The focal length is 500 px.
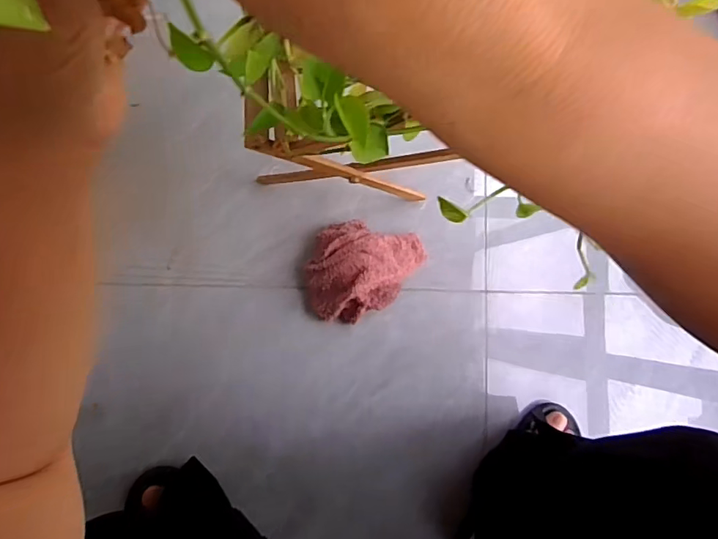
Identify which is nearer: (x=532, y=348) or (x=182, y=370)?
(x=182, y=370)

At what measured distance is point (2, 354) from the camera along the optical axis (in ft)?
0.74

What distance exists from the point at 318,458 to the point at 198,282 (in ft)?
0.96

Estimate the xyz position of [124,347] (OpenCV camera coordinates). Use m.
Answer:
(-0.314, 0.104, 0.663)

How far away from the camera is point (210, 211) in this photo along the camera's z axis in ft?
2.28

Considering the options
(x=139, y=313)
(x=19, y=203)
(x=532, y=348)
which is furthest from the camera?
(x=532, y=348)

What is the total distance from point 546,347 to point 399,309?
0.24 m

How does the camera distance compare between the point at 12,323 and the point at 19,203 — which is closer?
the point at 19,203

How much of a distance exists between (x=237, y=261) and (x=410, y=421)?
1.101 feet

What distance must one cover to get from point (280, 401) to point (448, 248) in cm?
32.1

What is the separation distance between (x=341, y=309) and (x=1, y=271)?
0.47 metres

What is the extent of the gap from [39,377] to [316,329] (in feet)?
1.52

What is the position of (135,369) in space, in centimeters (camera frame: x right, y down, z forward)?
(-29.9, 13.4, 66.4)

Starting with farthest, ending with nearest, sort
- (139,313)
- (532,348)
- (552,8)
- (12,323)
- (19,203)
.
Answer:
1. (532,348)
2. (139,313)
3. (12,323)
4. (19,203)
5. (552,8)

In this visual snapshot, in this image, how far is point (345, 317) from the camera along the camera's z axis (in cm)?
68.1

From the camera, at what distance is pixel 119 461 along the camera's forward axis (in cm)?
65.3

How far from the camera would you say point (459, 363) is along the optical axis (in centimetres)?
71.7

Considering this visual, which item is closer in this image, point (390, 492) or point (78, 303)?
point (78, 303)

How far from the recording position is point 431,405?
2.342ft

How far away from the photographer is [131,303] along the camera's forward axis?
2.161ft

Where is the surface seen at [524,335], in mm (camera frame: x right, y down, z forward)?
(252, 101, 754)

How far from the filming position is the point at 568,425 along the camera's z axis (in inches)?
28.05

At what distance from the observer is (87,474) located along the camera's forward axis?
0.64 meters
